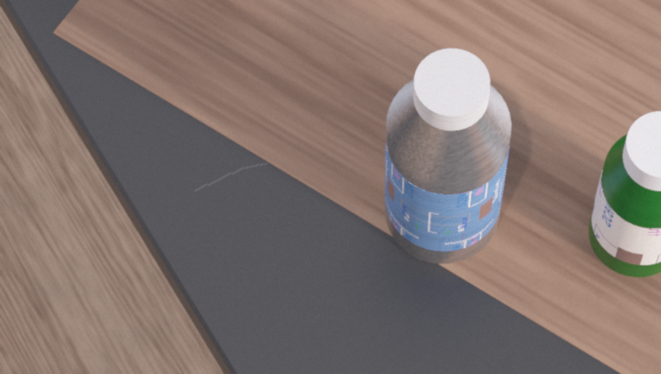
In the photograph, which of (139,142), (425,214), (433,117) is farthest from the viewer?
(139,142)

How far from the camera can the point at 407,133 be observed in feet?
2.656

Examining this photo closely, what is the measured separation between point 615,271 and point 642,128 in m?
0.096

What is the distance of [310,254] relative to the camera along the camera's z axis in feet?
2.946

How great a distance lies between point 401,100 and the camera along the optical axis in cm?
81.8

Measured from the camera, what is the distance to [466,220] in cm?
85.2

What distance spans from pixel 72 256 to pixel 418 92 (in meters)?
1.005

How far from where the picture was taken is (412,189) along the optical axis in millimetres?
831

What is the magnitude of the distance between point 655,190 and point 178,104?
235mm

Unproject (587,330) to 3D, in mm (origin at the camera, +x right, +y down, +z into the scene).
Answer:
(113, 63, 880)

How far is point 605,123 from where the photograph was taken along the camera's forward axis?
3.021 ft

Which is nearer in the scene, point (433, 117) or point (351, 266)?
point (433, 117)

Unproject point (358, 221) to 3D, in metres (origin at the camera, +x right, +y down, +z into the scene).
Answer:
(0.013, 0.016, 0.904)

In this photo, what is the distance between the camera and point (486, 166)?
813 millimetres

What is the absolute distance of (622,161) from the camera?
0.827m

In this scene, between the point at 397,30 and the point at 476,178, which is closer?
the point at 476,178
